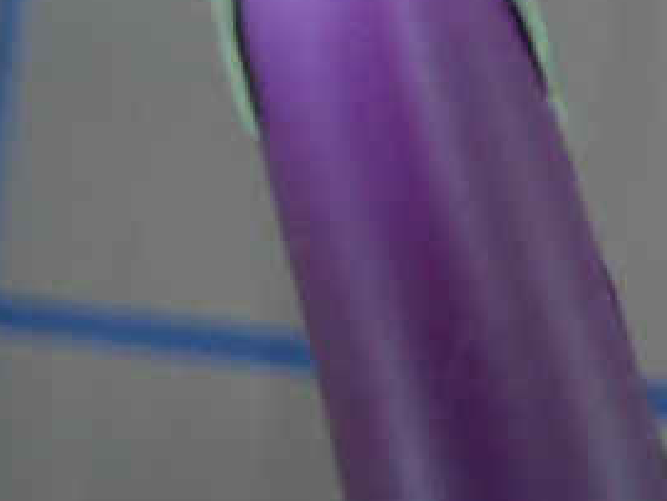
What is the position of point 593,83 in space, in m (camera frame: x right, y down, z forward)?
(0.072, -0.047, 0.314)

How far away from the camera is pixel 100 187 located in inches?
14.49

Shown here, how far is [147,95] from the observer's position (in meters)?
0.363

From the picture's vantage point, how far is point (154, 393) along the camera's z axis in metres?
0.358

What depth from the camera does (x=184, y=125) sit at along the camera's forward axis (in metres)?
0.358

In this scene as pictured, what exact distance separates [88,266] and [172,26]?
0.257 feet

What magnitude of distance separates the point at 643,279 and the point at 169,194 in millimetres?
145

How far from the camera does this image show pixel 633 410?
5.05 inches

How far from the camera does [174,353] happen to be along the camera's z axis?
35.5 centimetres

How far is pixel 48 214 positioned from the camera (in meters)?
0.374

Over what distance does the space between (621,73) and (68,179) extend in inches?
6.86

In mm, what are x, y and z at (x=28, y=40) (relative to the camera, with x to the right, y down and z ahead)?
(-96, -67, 378)

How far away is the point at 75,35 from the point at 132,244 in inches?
2.73

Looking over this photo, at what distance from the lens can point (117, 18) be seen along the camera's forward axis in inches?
14.51

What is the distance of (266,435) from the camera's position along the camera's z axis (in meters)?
0.344

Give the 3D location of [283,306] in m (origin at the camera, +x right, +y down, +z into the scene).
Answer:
(-0.014, 0.016, 0.342)
